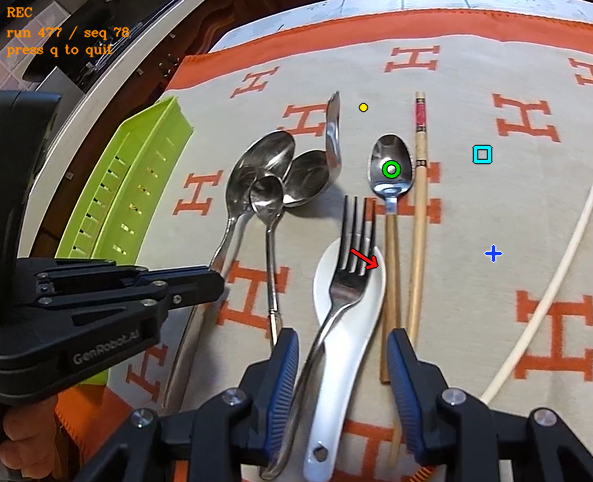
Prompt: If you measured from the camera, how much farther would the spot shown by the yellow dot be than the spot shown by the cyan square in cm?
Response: Around 6.1 cm

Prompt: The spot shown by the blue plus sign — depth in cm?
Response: Around 13.8 cm

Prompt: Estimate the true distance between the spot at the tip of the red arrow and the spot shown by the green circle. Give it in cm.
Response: Around 6.3 cm

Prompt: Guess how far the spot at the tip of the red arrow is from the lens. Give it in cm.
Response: Around 15.7 cm

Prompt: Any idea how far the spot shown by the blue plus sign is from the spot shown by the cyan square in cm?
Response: Around 6.8 cm

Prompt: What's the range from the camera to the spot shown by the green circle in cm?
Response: Around 18.0 cm

